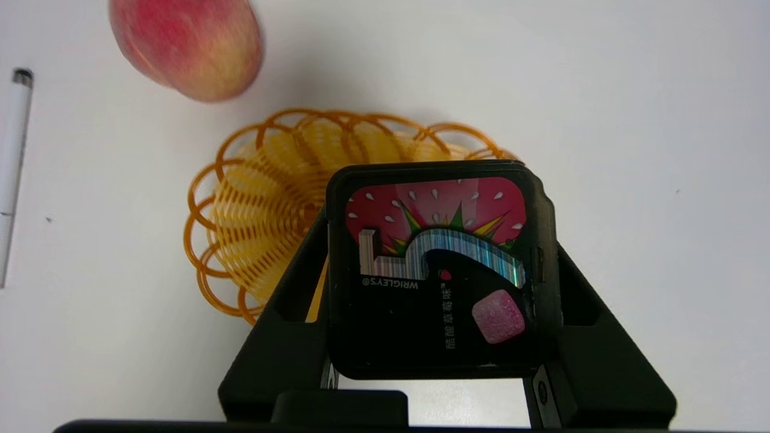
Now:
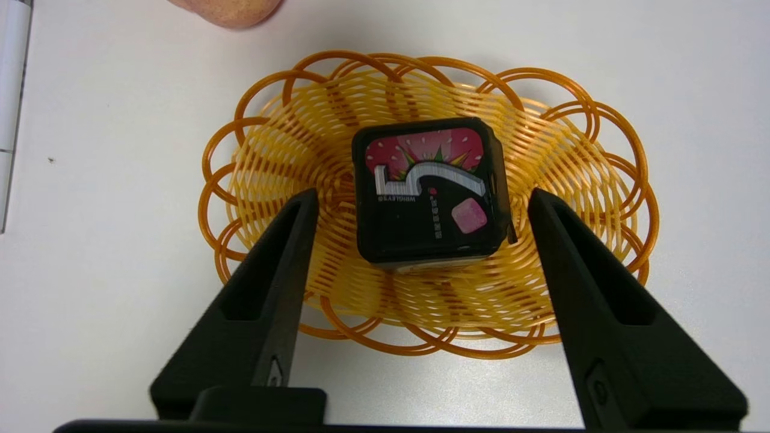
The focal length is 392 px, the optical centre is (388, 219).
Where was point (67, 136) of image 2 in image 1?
[62, 198]
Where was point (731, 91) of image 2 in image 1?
[616, 133]
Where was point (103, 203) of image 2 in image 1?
[97, 255]
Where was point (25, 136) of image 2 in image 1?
[24, 200]
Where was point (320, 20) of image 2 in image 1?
[283, 90]
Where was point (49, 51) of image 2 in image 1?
[46, 125]
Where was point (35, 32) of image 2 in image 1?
[33, 110]
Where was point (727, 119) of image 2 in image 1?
[616, 155]
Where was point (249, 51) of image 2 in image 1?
[223, 118]
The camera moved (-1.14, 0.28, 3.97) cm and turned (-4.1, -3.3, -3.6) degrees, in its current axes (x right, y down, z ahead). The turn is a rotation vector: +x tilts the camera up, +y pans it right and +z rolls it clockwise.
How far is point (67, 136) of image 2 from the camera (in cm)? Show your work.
Match in image 1: (62, 198)
Lens distortion: small
Without the rotation = (62, 198) rotated by (4.1, 3.3, 3.6) degrees = (99, 152)
Shift in x = 99 - 67 = 32 px
Pixels from centre = 99 - 388 = -289 px
Depth = (focal length × move right - pixels from centre × move ahead) / shift = (392 × (-1.14) - (-289) × 3.97) / 32 = (-446.88 - (-1147.33)) / 32 = 700.45 / 32 = 21.9 cm
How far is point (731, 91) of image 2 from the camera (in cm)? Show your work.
Match in image 1: (616, 133)
Lens distortion: small
Without the rotation = (616, 133) rotated by (4.1, 3.3, 3.6) degrees = (658, 115)
Shift in x = 658 - 731 = -73 px
Pixels from centre = 658 - 388 = 270 px
Depth = (focal length × move right - pixels from centre × move ahead) / shift = (392 × (-1.14) - 270 × 3.97) / (-73) = (-446.88 - 1071.9) / (-73) = -1518.78 / (-73) = 20.8 cm
